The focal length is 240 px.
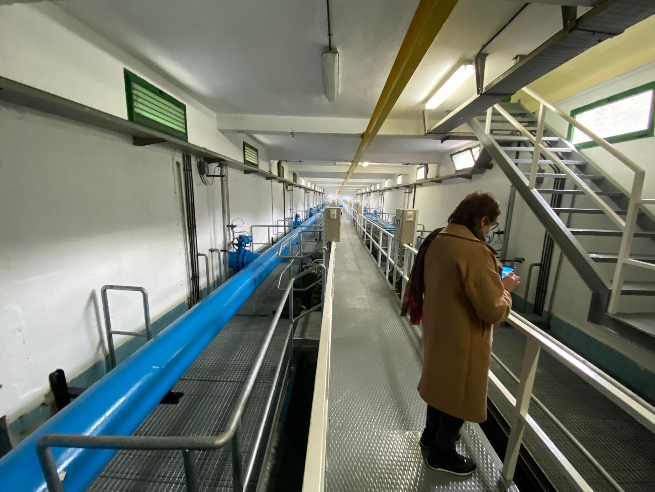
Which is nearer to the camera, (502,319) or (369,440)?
(502,319)

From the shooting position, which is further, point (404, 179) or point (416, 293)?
point (404, 179)

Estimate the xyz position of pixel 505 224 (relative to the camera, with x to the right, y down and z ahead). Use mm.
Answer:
(3552, -427, 4695)

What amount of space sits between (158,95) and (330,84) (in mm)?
2130

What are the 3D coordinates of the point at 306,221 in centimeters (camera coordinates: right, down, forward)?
(-102, -119, 1139)

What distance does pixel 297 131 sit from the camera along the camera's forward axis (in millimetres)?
4406

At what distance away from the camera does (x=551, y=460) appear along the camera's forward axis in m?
1.92

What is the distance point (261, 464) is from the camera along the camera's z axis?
1.73 meters

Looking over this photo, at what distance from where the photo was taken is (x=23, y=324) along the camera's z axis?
1771mm

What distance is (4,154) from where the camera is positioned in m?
1.64

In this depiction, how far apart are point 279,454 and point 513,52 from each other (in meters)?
4.70

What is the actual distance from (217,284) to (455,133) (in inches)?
212

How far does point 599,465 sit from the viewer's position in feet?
4.17

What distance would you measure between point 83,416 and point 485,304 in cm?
210

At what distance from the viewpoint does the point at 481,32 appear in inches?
84.9

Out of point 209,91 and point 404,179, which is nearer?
point 209,91

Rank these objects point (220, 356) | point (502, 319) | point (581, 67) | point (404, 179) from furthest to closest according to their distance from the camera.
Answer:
point (404, 179), point (581, 67), point (220, 356), point (502, 319)

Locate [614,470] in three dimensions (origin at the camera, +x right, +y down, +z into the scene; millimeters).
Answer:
(2182, 1708, 1794)

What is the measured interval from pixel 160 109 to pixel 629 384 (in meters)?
6.56

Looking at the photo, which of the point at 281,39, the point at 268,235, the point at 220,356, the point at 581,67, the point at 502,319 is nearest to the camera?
the point at 502,319

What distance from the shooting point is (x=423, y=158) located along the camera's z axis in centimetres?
737

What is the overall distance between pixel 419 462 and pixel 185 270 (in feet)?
12.3

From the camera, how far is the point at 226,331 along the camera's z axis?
3.18 m
